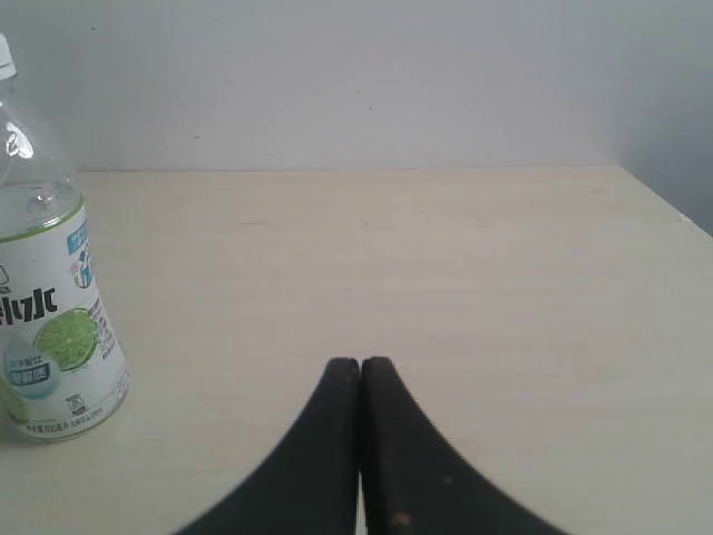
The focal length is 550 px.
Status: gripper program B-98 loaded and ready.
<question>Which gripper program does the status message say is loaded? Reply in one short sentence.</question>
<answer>The loaded gripper program is B-98.</answer>
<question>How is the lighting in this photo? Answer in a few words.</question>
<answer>Soft and fairly even.</answer>
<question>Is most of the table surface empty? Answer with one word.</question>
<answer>Yes</answer>
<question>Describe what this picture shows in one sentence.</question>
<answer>A clear plastic bottle with a lime on its label stands at the left of a pale, mostly empty tabletop, with dark gripper fingers at the bottom and a plain wall behind.</answer>
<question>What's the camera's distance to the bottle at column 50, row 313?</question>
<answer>29.7 centimeters</answer>
